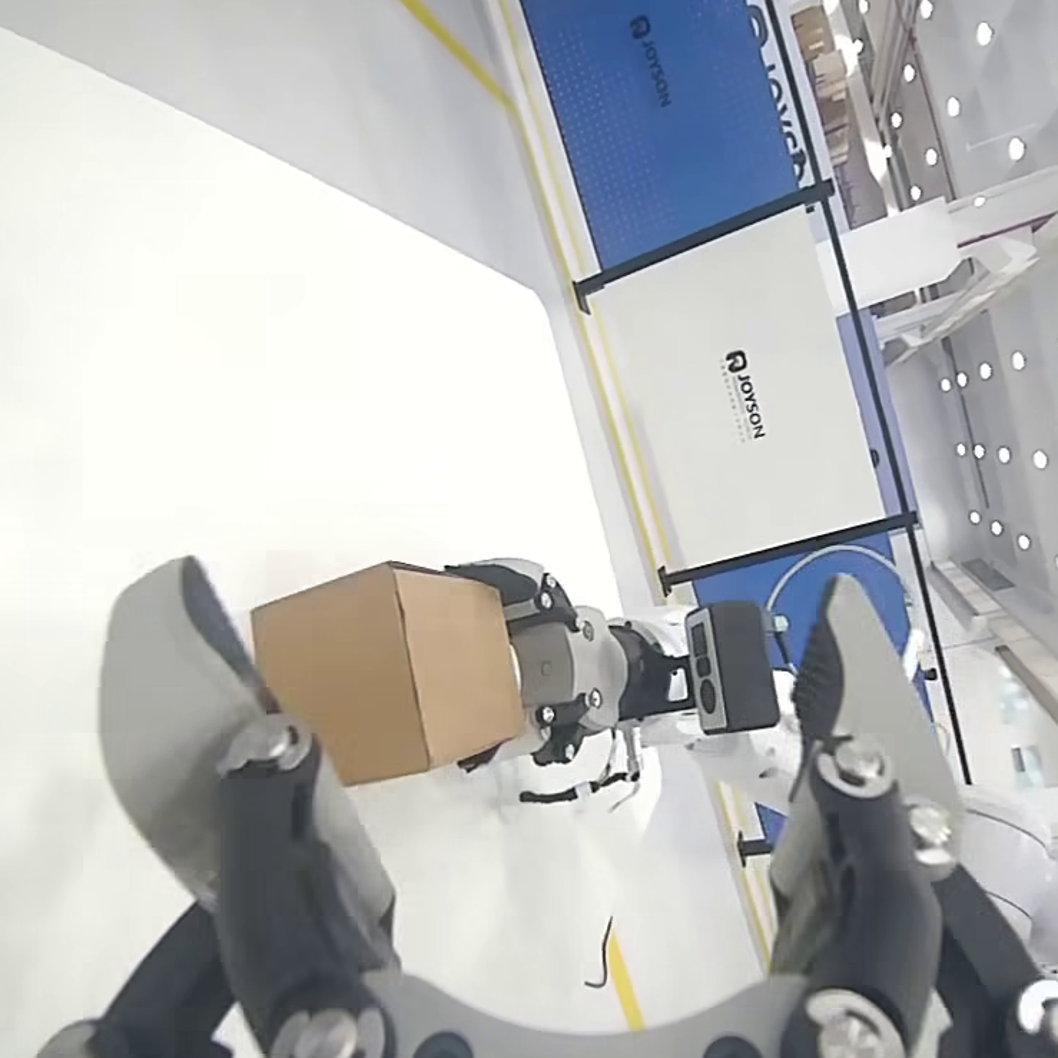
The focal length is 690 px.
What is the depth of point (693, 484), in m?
3.11
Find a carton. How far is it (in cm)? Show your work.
Pixel: (387, 675)
Edges: (358, 571), (425, 772)
Size in the image = √((425 − 358)² + (772 − 571)²) = 212 px
Physical size ≈ 8.4 cm
Depth = focal length × physical size ÷ size in the image = 690 × 8.4 ÷ 212 = 27.3 cm
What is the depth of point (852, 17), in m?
5.38
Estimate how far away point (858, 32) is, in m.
5.44
